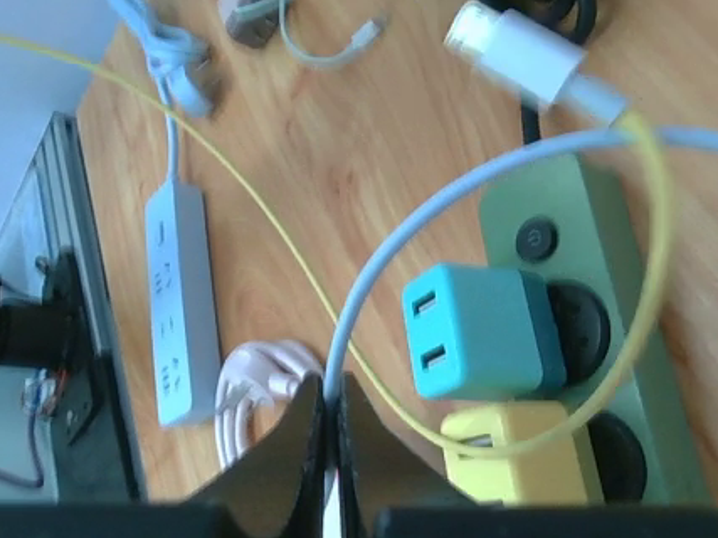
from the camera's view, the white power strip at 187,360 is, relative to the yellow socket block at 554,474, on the left.
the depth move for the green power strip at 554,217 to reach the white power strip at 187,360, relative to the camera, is farther
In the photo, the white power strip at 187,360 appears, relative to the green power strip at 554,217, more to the left.
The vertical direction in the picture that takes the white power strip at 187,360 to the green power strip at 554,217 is up.
